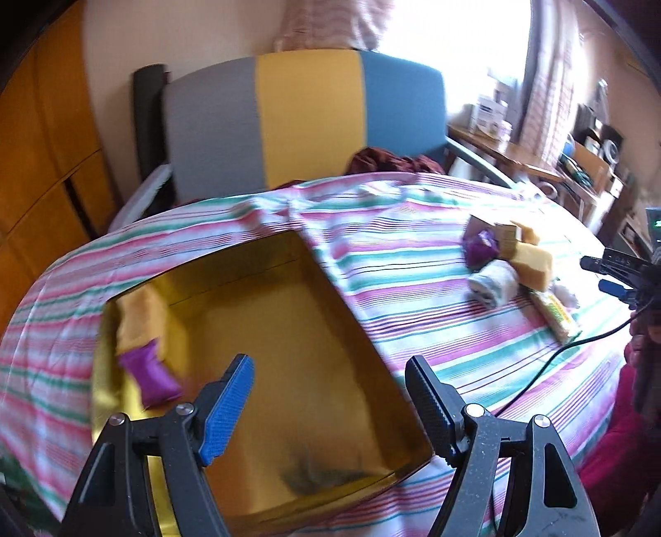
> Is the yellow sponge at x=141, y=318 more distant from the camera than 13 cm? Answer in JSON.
{"value": true}
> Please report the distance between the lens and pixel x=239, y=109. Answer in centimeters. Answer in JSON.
{"value_cm": 68.3}
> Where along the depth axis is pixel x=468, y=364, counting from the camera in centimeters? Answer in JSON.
{"value_cm": 23.2}
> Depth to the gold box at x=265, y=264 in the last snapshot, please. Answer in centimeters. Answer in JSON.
{"value_cm": 31.1}
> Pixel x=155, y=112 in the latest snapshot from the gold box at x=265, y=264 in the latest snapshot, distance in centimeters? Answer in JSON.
{"value_cm": 95.9}
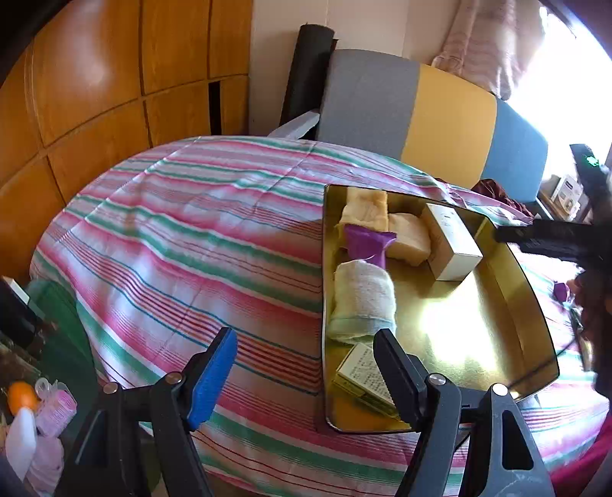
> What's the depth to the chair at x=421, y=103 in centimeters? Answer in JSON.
{"value_cm": 68.5}
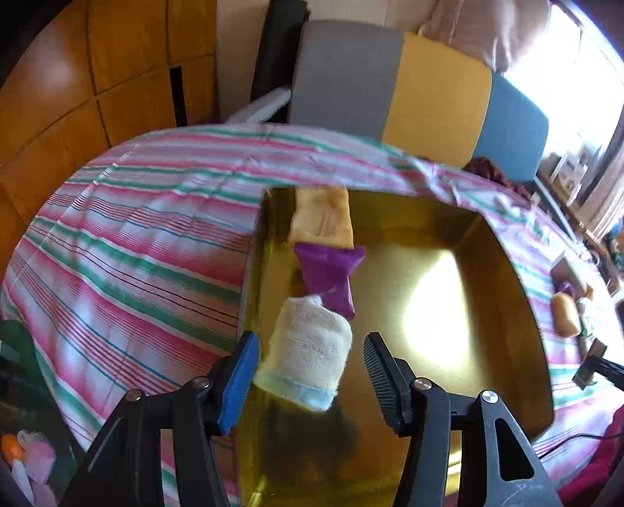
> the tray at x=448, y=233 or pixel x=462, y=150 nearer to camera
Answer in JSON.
{"value": "tray at x=448, y=233"}
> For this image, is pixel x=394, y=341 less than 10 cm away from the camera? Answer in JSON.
{"value": false}
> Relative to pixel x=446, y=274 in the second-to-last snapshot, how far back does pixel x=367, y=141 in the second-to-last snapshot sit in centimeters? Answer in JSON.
{"value_cm": 60.5}
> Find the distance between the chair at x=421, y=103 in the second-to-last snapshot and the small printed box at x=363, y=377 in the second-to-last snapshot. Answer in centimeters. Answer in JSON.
{"value_cm": 100.4}
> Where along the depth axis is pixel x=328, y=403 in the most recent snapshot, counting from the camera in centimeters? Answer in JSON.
{"value_cm": 13.5}
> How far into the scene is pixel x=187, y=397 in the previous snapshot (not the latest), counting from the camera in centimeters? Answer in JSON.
{"value_cm": 6.6}
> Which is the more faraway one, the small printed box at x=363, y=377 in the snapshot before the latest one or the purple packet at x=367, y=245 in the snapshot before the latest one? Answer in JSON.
{"value": "purple packet"}
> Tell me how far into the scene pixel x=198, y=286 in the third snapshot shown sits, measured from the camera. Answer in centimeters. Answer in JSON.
{"value_cm": 21.6}
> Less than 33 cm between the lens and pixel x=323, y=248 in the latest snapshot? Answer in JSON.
{"value": true}
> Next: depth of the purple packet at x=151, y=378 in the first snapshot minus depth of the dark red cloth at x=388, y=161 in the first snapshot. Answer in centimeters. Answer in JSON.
{"value_cm": -43.7}
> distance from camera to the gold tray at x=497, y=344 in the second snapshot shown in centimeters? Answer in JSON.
{"value_cm": 20.0}
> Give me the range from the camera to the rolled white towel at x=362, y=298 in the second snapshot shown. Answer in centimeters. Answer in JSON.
{"value_cm": 18.1}
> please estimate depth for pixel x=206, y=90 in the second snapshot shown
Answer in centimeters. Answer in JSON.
{"value_cm": 74.7}
